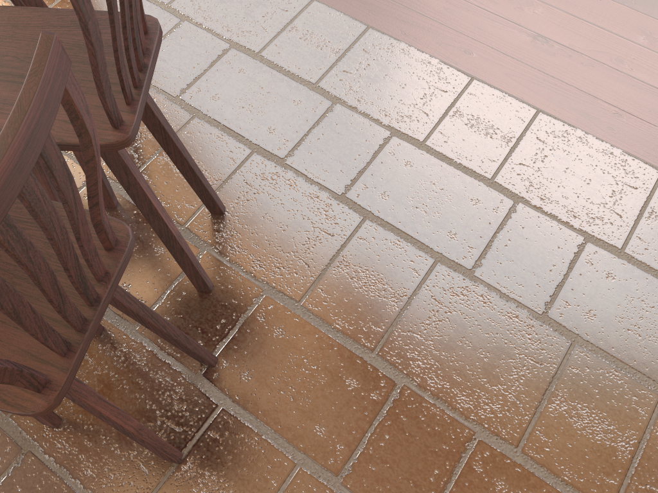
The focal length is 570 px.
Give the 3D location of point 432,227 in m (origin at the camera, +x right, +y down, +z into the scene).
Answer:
(0.38, -0.07, 2.06)

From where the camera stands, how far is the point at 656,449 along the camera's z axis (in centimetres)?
172

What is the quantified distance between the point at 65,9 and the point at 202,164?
2.89 feet

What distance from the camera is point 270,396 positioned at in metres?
1.79

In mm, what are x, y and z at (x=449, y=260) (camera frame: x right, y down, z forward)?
(423, 51, 2002)

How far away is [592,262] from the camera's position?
200 centimetres

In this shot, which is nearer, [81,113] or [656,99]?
[81,113]

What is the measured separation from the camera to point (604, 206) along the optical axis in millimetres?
2105

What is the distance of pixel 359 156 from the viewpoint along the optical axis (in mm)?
2200

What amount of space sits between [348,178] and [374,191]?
115 millimetres

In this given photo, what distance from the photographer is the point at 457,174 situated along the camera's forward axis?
2.17m

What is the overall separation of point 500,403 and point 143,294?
4.02 ft

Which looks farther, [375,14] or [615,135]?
[375,14]

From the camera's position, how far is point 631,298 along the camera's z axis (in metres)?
1.94

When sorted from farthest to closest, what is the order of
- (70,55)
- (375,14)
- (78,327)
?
(375,14)
(70,55)
(78,327)

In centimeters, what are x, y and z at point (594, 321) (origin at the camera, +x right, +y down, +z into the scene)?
(89, 25, 190)

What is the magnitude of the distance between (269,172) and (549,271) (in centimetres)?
107

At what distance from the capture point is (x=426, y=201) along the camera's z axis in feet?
6.92

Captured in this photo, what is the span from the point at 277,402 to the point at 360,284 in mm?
481

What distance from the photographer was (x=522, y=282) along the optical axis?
1.97 m

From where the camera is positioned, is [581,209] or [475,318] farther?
[581,209]

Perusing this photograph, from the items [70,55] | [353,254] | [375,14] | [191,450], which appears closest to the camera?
[70,55]

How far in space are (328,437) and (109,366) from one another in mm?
738
